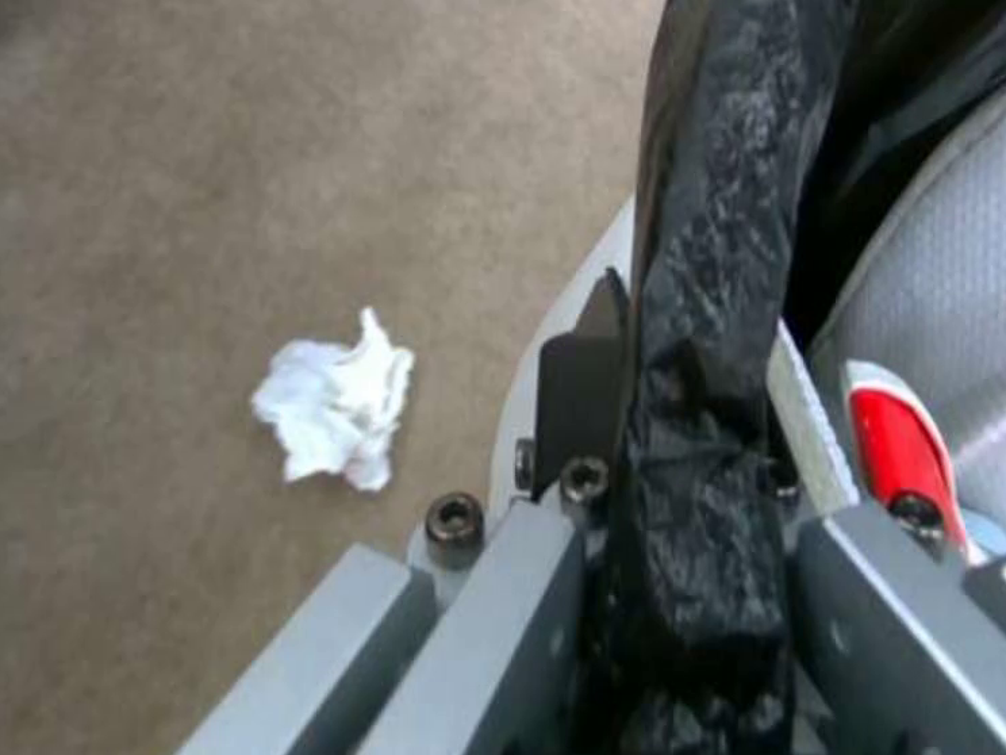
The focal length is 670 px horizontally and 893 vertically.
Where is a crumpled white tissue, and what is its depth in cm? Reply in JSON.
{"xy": [331, 414], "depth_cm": 42.9}
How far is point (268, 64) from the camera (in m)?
0.540
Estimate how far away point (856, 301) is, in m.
0.215
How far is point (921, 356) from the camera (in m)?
0.203
